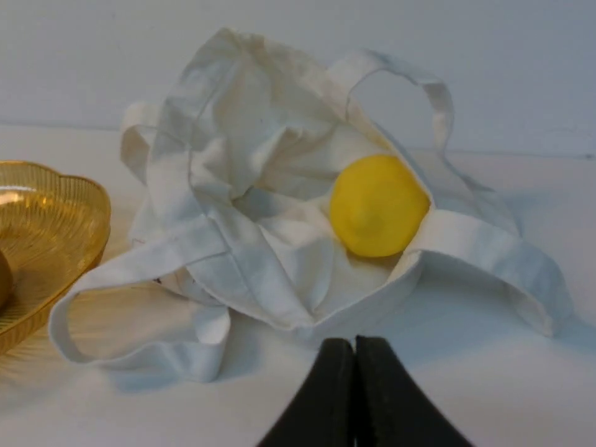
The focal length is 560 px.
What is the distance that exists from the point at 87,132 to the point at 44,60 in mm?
85

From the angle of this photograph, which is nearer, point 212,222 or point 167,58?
point 212,222

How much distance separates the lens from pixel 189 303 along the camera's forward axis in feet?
1.268

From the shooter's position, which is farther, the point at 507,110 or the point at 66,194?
the point at 507,110

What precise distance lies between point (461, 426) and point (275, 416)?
98 millimetres

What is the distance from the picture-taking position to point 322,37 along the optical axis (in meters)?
0.541

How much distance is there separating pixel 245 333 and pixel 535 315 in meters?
0.180

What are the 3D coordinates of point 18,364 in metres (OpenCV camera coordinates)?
(-0.165, 0.084, 0.347)

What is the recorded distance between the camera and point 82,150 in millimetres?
619

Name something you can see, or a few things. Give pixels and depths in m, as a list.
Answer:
- bag (249,248): 0.340 m

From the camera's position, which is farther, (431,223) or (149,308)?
(149,308)

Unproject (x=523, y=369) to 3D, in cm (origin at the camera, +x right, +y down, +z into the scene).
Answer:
(13.1, 8.5, 31.9)

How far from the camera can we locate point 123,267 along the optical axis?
0.330 meters

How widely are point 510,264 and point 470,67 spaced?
0.956 ft

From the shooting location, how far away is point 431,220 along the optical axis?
0.312 metres

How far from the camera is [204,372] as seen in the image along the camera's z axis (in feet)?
1.055

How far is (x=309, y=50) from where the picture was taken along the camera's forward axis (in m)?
0.551

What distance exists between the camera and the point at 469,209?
436mm
